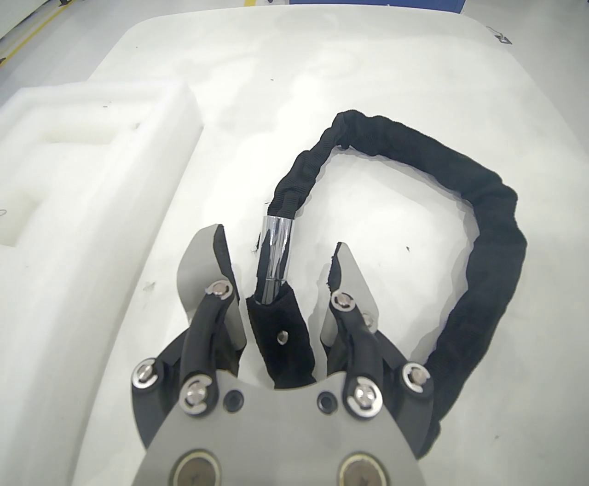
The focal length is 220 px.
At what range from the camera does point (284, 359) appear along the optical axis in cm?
11.5

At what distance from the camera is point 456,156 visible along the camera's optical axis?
0.523 feet

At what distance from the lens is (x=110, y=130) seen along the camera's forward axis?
18.7cm

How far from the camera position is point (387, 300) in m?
0.144

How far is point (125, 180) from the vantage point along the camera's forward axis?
0.147 meters

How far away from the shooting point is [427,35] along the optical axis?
11.41 inches

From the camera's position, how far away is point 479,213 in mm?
153

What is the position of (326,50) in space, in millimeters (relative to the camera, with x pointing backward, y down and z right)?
(-276, -257, 58)

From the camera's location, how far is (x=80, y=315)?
0.390 ft

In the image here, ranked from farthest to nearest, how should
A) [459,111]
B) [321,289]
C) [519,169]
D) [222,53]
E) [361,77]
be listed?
[222,53]
[361,77]
[459,111]
[519,169]
[321,289]

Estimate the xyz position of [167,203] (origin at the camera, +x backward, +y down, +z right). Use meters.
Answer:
(-0.183, -0.036, -0.096)

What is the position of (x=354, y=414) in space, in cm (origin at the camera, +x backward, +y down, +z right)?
(-5.5, 4.3, 1.9)

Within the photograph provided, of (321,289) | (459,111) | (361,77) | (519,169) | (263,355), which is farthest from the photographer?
(361,77)

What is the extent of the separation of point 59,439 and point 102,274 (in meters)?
0.094

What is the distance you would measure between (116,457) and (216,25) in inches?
20.11

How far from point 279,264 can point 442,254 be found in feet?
0.398

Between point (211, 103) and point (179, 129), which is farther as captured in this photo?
point (211, 103)

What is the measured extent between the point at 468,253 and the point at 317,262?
10.9 centimetres

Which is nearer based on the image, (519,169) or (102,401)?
(102,401)

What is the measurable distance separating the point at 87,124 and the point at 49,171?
5.7 cm

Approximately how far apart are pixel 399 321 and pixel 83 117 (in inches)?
12.64

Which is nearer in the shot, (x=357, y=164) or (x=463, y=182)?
(x=463, y=182)

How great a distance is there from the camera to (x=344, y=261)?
0.366 ft
